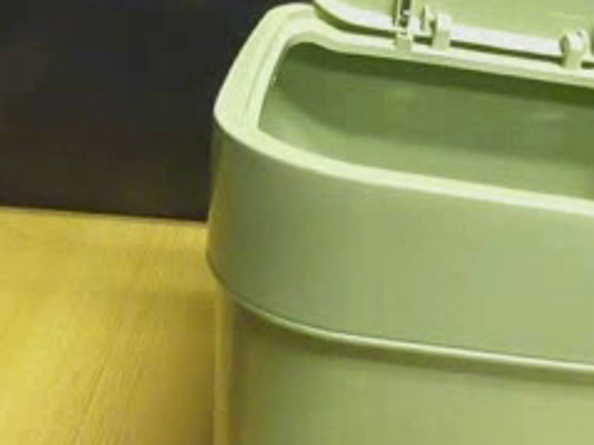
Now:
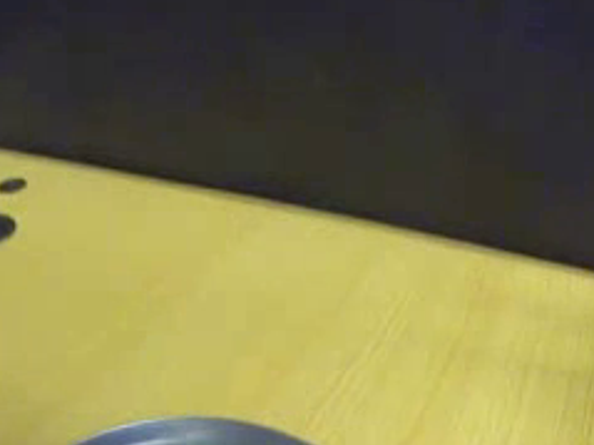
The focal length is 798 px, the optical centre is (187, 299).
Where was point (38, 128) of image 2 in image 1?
out of view
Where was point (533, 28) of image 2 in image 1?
[50, 64]
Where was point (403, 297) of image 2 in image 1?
[1, 257]
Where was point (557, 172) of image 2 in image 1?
[93, 156]
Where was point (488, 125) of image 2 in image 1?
[38, 131]
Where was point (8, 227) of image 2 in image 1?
out of view
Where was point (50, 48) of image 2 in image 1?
out of view
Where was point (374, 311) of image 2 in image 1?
out of view
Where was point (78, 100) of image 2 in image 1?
out of view
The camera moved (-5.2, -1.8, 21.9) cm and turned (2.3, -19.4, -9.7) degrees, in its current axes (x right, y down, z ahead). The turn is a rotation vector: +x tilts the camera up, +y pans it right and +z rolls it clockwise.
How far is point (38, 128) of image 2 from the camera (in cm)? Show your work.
Same point in image 1: out of view, so can't triangulate
Depth ≈ 61.9 cm
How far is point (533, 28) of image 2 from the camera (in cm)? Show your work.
Same point in image 1: (50, 64)
Lens distortion: too large to triangulate
Depth ≈ 36.5 cm
